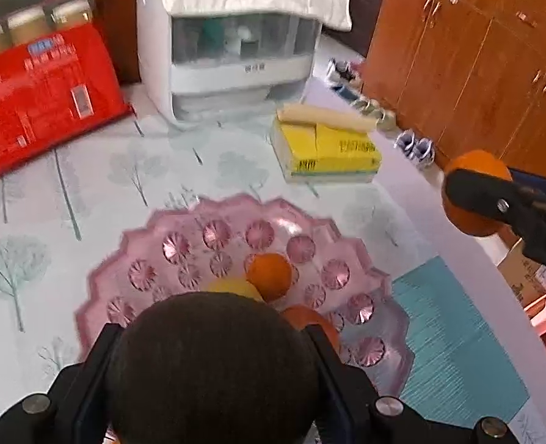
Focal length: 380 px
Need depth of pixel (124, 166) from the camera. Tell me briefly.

Pixel (124, 166) appears at a camera distance of 46.8 cm.

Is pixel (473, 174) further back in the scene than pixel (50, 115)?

No

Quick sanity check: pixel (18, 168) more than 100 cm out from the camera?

No

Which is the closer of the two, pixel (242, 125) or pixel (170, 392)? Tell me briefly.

Of pixel (242, 125) and pixel (170, 392), nearest the camera position is pixel (170, 392).

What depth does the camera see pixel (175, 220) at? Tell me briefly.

Pixel (175, 220) appears at a camera distance of 34.6 cm.

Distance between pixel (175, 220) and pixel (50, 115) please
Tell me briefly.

Pixel (175, 220) and pixel (50, 115) are 25.8 cm apart.

